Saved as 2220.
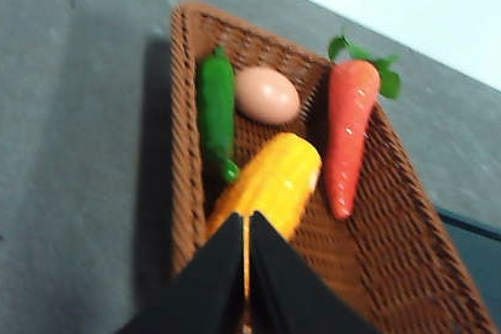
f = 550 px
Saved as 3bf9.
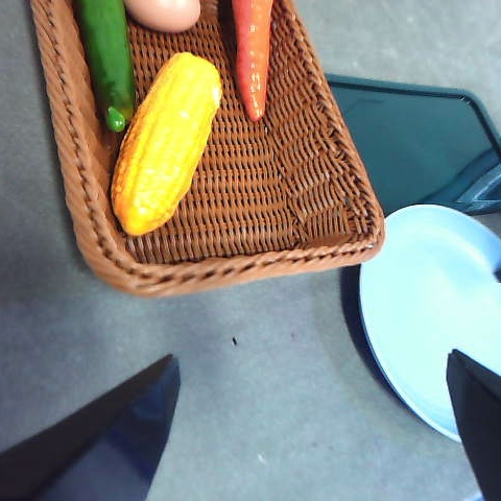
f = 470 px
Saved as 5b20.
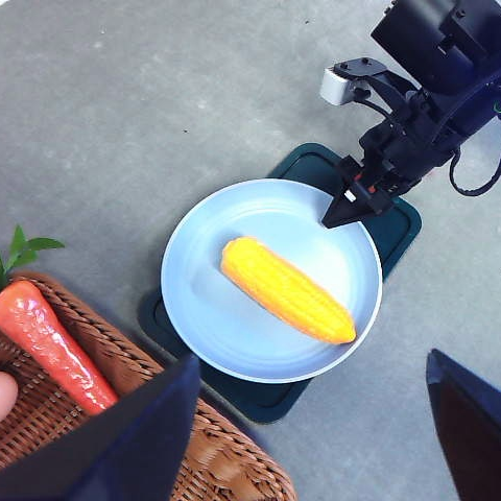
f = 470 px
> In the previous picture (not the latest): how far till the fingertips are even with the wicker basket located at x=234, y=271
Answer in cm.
About 13.5 cm
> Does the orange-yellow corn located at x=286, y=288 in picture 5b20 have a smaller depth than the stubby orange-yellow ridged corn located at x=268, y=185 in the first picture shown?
No
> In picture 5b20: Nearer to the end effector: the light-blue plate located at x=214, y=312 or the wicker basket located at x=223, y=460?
The wicker basket
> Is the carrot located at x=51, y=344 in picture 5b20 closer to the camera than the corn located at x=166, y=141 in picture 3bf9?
No
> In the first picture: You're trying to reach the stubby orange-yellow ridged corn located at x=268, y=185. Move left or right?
Right
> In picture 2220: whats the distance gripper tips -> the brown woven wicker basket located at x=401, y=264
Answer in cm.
About 26.9 cm
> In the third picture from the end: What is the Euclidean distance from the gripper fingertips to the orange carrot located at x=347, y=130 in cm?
About 31.2 cm
